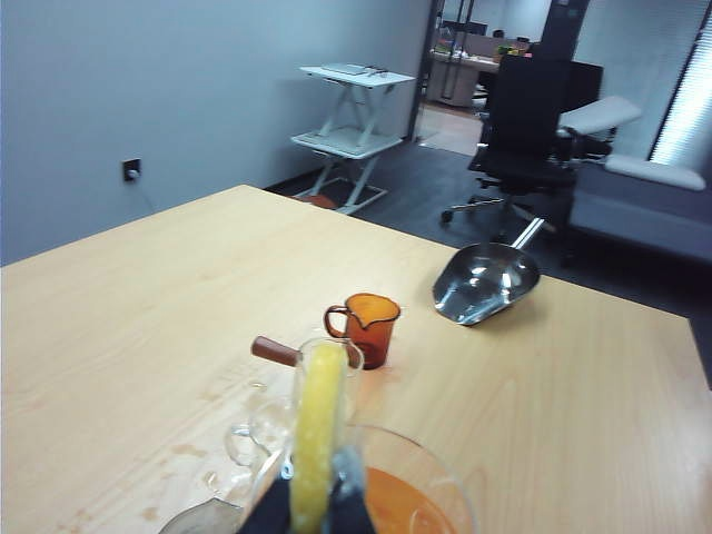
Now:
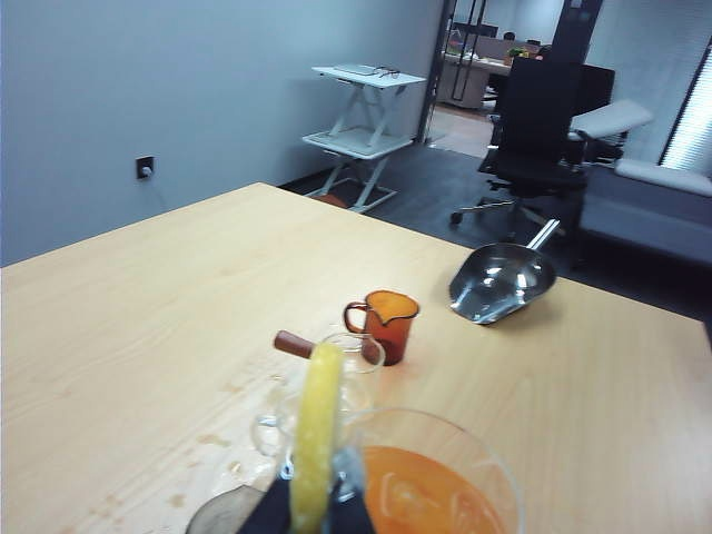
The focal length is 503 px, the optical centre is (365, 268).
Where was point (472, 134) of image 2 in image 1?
[463, 132]
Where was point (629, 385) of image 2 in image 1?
[613, 384]
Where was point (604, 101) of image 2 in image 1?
[593, 98]
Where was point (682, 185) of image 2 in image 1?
[672, 180]
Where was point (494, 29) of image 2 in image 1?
[483, 27]
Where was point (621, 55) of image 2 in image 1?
[608, 51]
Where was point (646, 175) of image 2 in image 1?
[636, 171]
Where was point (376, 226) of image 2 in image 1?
[361, 227]
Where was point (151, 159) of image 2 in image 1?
[138, 162]
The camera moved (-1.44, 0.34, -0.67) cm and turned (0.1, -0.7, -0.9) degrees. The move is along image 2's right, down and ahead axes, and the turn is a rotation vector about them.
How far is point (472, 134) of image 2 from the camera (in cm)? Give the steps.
Same point in image 1: (463, 132)
Lens distortion: small
With the camera's turn undone = (463, 132) rotated by (-0.1, 0.7, 0.9) degrees = (471, 134)
Disparity in x = 471 − 472 = -1 px, too small to triangulate
Depth by eye ≈ 529.1 cm
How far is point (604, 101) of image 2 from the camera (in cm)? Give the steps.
Same point in image 1: (593, 98)
Lens distortion: small
With the camera's turn undone = (593, 98) rotated by (-0.1, 0.7, 0.9) degrees = (603, 102)
Disparity in x = 603 − 604 = -1 px, too small to triangulate
Depth by eye ≈ 378.1 cm
